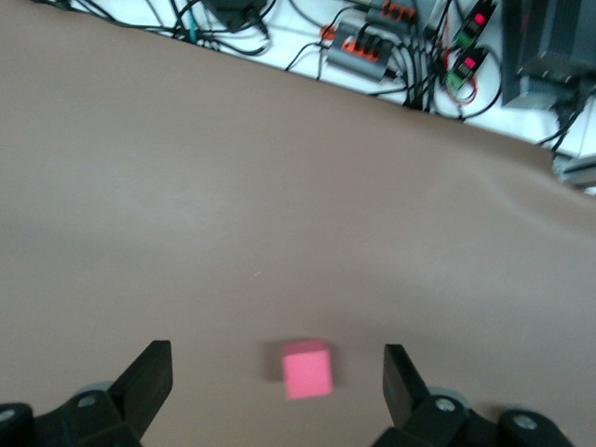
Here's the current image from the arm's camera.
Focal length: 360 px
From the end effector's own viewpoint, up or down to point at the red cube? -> down
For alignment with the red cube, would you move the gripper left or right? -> right
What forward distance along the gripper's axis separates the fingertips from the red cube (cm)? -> 31.5 cm
